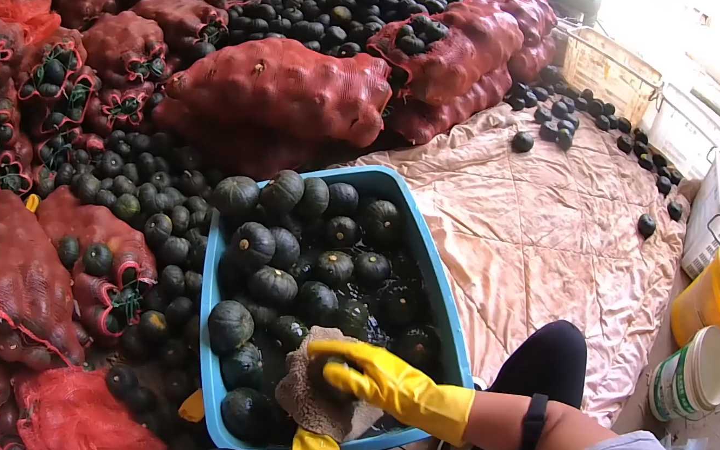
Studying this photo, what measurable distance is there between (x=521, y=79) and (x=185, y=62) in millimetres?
1632

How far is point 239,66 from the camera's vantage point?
37.93 inches

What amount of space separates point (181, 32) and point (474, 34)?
1281 mm

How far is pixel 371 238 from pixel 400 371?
1.190ft

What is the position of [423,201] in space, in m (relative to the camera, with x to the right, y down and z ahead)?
(0.213, -0.077, 1.106)

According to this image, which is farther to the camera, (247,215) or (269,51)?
(269,51)

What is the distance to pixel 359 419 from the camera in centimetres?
50.0

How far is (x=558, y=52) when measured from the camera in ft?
5.299

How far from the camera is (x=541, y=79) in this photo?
1.441 m

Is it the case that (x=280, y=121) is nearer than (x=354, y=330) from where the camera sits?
No

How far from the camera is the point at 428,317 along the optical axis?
2.046ft

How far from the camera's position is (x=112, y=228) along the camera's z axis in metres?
0.818

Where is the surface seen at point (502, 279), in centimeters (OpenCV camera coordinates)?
(43.2, 16.7, 93.7)

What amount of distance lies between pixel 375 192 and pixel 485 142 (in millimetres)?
721

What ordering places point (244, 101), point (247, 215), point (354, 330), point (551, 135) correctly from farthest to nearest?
point (551, 135) > point (244, 101) > point (247, 215) > point (354, 330)

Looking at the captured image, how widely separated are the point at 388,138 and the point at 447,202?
32.4cm

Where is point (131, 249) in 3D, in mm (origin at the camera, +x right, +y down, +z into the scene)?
(-646, 79, 794)

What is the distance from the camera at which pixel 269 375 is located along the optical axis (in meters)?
0.571

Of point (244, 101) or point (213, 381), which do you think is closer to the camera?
point (213, 381)

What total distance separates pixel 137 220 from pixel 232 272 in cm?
52.4

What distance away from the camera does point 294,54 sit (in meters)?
1.047

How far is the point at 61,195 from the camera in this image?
2.780ft

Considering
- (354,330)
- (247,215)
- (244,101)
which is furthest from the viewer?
(244,101)
